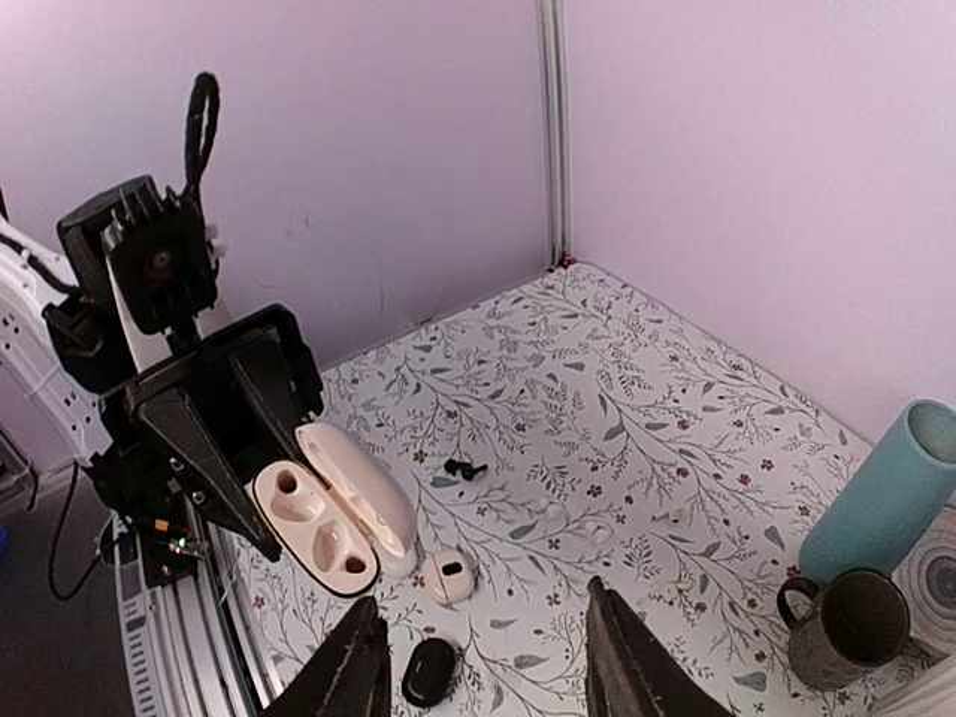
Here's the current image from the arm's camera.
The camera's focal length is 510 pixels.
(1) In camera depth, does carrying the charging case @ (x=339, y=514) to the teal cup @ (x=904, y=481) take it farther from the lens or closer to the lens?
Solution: farther
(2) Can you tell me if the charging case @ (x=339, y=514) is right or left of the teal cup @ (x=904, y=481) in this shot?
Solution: left
